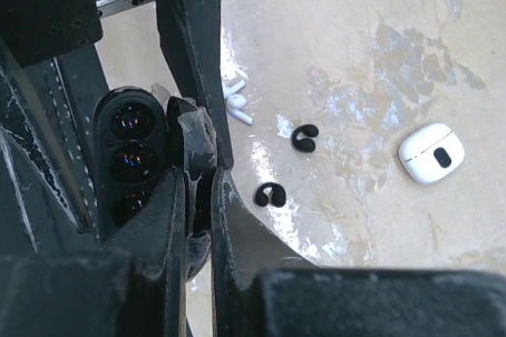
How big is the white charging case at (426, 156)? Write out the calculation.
Real size ≈ 5.3 cm
Opposite edges: (406, 170), (456, 137)
Size in pixels = √((456 - 406)² + (170 - 137)²) = 60 px
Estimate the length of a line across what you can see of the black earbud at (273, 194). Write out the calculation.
Real size ≈ 2.6 cm
Opposite edges: (255, 194), (285, 194)
Size in pixels = 285 - 255 = 30 px
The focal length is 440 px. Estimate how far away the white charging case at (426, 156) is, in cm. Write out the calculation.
Distance = focal length · real size / size in pixels = 440 · 5.3 / 60 = 38.9 cm
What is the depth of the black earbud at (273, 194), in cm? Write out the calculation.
Distance = focal length · real size / size in pixels = 440 · 2.6 / 30 = 38.1 cm
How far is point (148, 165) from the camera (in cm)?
14.8
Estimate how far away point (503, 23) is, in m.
0.42
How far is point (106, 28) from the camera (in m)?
0.41
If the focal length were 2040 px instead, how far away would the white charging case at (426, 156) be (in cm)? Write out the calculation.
Distance = focal length · real size / size in pixels = 2040 · 5.3 / 60 = 180.2 cm
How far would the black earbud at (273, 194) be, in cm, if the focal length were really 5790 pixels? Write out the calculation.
Distance = focal length · real size / size in pixels = 5790 · 2.6 / 30 = 501.8 cm
